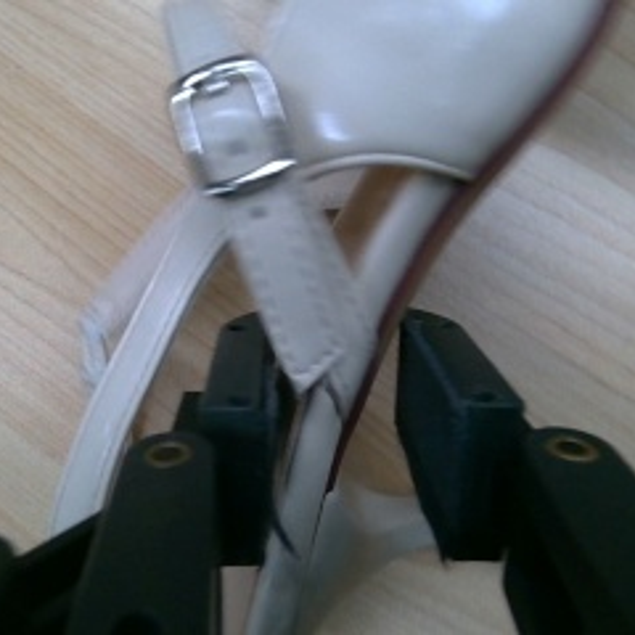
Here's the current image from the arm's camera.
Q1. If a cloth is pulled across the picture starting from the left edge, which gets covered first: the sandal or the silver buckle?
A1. The silver buckle

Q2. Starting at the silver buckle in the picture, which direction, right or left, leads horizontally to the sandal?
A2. Right

